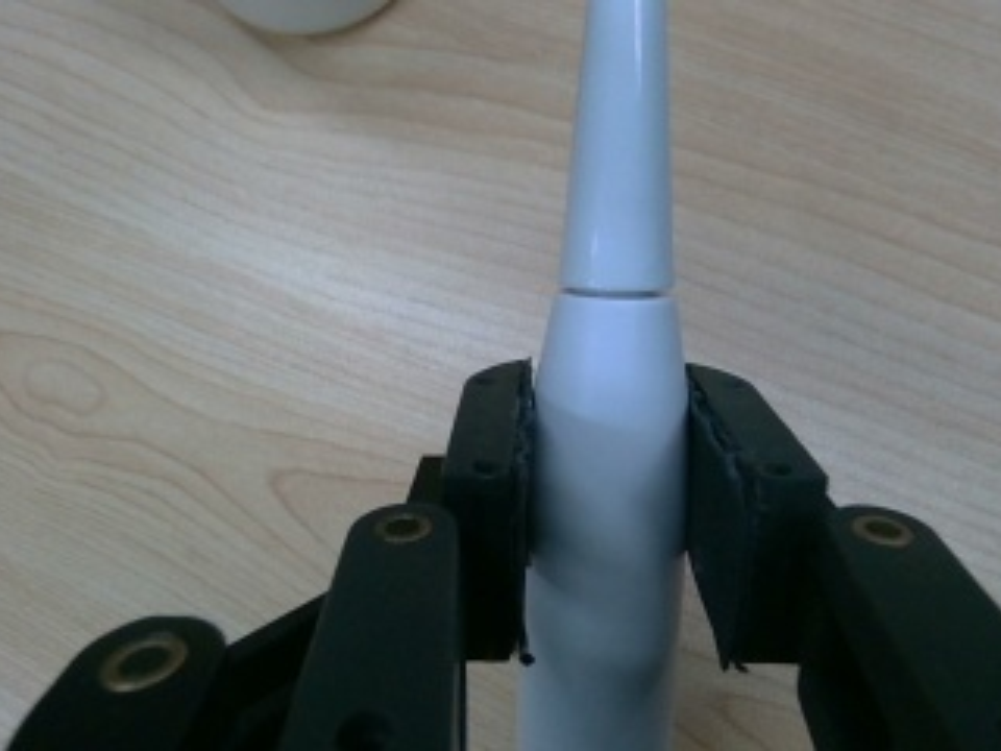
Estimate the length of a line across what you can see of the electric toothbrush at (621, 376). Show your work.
True span ~ 2.0 cm
Edges: (536, 372), (683, 380)
Span in pixels = sqrt((683 - 536)**2 + (380 - 372)**2) = 147 px
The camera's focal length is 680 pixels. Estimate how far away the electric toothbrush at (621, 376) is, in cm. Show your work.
Distance from the camera = focal length * true span / span in pixels = 680 * 2.0 / 147 = 9.3 cm
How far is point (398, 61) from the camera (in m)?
0.197
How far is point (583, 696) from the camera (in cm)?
9.5
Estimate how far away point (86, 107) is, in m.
0.204
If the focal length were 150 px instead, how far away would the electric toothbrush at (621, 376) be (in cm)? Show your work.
Distance from the camera = focal length * true span / span in pixels = 150 * 2.0 / 147 = 2.0 cm
